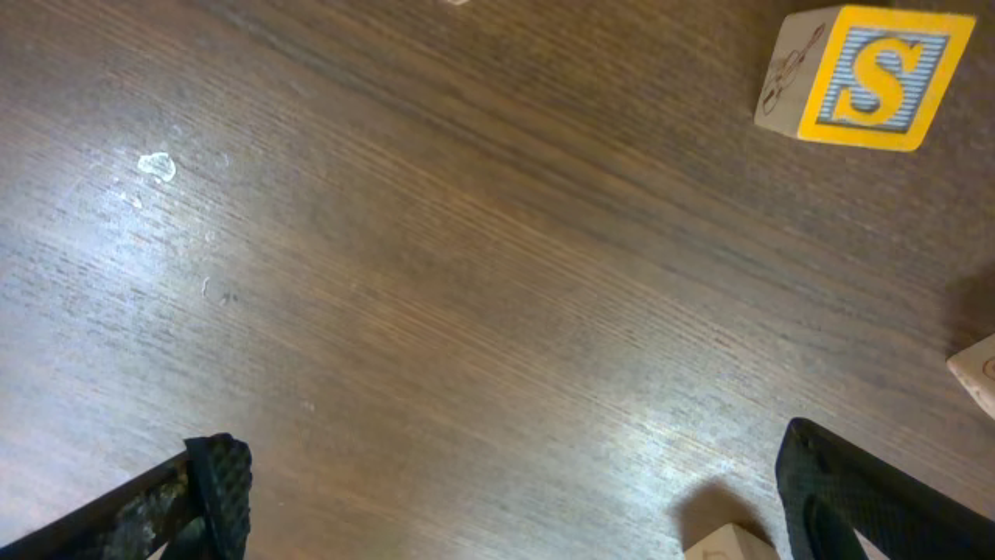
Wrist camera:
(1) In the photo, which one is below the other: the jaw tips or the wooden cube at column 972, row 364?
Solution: the jaw tips
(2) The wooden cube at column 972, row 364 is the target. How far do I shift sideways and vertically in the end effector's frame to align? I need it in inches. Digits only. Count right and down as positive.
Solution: (6.4, 1.2)
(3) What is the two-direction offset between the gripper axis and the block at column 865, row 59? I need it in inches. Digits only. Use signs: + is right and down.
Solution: (3.4, -2.6)
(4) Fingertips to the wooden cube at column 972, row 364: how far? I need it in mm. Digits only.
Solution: 181
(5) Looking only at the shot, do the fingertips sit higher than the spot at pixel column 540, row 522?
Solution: yes
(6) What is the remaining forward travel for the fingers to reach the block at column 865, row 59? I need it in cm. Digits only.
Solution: 5.8
